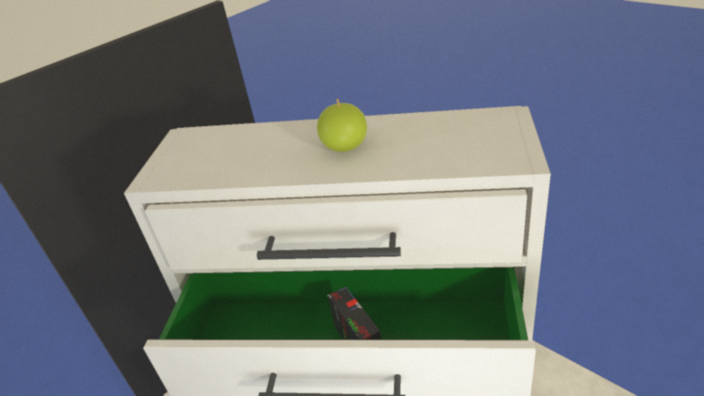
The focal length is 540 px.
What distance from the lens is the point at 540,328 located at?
2.022 m

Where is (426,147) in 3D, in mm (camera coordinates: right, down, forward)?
(89, -61, 645)

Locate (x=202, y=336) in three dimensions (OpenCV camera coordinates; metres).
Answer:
(-0.212, 0.197, 0.763)

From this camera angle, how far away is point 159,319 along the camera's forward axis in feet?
4.267

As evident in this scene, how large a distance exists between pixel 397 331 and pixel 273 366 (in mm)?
183

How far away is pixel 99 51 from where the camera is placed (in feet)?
3.252

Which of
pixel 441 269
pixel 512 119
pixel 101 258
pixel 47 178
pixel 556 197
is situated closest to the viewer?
pixel 512 119

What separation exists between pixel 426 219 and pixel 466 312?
0.196m

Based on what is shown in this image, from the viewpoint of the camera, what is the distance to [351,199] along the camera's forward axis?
0.612 metres

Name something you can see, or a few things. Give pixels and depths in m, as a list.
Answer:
- box (351, 317): 0.672 m

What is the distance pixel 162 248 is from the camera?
2.243 ft

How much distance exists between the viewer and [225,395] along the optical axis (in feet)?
2.219

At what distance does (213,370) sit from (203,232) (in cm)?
16.6

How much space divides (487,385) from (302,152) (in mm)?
351

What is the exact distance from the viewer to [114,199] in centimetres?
111.1

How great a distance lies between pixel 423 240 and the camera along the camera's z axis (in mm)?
631

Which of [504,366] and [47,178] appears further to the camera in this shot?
[47,178]

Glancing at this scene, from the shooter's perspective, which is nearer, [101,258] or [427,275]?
[427,275]
